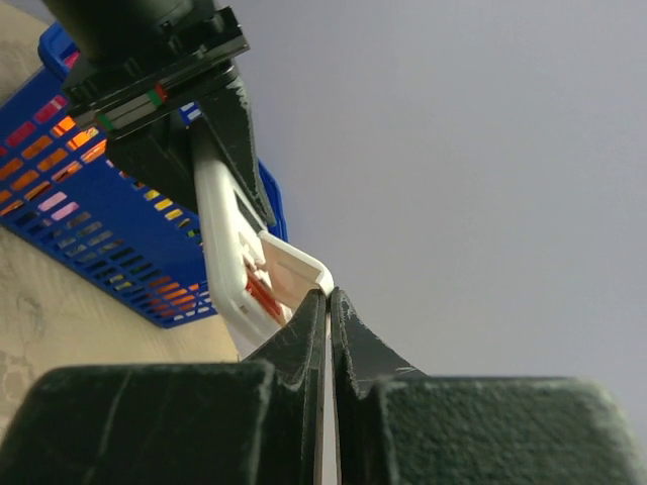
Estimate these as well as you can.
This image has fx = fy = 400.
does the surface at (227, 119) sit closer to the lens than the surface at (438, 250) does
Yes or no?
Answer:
yes
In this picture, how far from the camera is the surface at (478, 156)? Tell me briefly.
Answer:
Close to 66.2 cm.
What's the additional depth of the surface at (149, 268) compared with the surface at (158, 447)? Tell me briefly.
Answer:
Just about 46.5 cm.
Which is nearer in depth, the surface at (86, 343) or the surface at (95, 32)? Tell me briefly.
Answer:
Closer: the surface at (95, 32)
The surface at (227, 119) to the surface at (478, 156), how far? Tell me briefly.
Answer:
Best guess: 57.7 cm.
